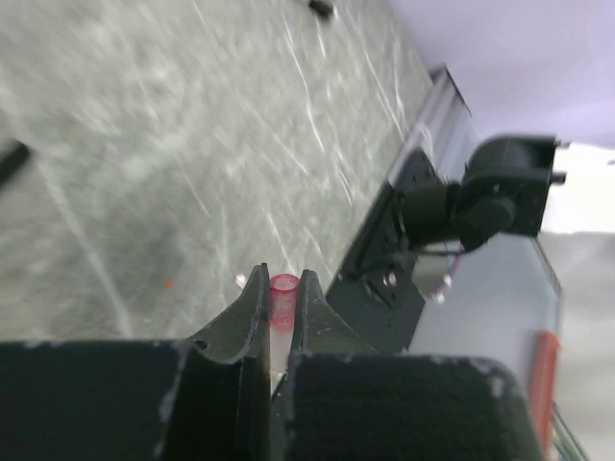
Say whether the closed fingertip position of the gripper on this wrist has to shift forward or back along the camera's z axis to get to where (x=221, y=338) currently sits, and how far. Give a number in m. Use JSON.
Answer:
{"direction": "back", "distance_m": 0.069}

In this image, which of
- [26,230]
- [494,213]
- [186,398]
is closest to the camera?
[186,398]

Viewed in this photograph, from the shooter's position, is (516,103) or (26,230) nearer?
(26,230)

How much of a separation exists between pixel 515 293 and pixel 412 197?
360 millimetres

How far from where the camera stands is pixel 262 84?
0.311 m

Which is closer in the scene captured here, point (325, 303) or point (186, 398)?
point (186, 398)

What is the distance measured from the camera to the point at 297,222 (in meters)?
0.314

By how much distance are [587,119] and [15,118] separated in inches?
25.79

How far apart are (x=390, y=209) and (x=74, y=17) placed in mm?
302

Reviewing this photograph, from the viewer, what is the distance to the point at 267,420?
8.4 cm

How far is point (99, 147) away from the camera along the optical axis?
217mm

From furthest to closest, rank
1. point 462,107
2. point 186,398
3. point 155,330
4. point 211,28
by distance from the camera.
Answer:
point 462,107
point 211,28
point 155,330
point 186,398

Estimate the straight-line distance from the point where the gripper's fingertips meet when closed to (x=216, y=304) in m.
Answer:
0.121

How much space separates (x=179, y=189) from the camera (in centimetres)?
24.7

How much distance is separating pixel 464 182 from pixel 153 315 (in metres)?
0.265

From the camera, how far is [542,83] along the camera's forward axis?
52.1cm

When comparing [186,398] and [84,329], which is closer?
[186,398]

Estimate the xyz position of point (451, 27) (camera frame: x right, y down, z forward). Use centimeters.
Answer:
(20.3, -28.8, 52.1)

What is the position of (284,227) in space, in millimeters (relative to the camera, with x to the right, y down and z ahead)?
(-17, -5, 304)

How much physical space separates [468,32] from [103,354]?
2.010ft

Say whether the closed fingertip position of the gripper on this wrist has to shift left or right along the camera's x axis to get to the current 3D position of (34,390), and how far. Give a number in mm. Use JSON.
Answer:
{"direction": "left", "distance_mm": 17}

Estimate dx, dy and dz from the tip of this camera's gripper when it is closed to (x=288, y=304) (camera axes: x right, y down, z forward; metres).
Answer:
(0.001, 0.004, -0.034)

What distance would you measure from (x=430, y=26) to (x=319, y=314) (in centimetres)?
56.5

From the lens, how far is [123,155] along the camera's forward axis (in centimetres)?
22.6

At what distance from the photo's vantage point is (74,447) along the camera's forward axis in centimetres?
2.9

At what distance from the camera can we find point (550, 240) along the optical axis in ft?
2.429

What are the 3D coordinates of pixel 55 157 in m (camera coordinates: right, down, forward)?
(-0.136, -0.041, 0.201)
